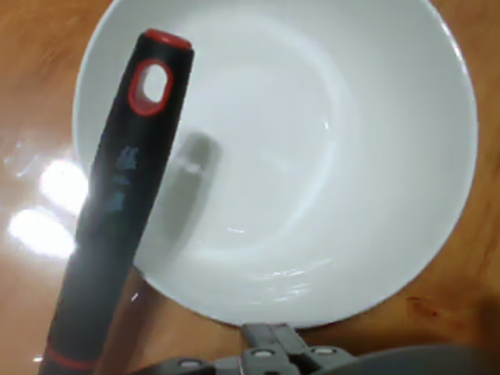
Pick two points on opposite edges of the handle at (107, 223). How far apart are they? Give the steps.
Physical size ≈ 2.2 cm
Edge pixels: (81, 215), (140, 233)
Size in pixels = √((140 − 81)² + (233 − 215)²) = 62 px
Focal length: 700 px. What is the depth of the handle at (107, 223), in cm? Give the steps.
Depth = focal length × physical size / size in pixels = 700 × 2.2 / 62 = 24.8 cm
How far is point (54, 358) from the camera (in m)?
0.270
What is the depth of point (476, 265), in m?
0.392
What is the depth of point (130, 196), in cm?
24.2
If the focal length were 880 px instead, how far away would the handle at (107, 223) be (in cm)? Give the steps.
Depth = focal length × physical size / size in pixels = 880 × 2.2 / 62 = 31.2 cm
